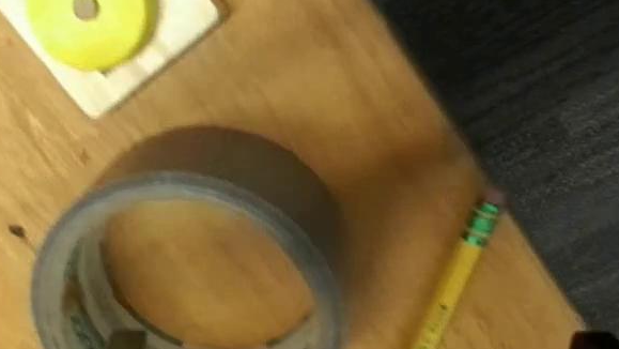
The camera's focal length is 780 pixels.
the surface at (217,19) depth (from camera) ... 9.4in
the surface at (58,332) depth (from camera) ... 9.0in
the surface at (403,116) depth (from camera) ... 9.8in
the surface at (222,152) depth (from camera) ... 9.3in
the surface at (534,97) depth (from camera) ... 45.9in
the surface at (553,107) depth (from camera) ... 46.0in
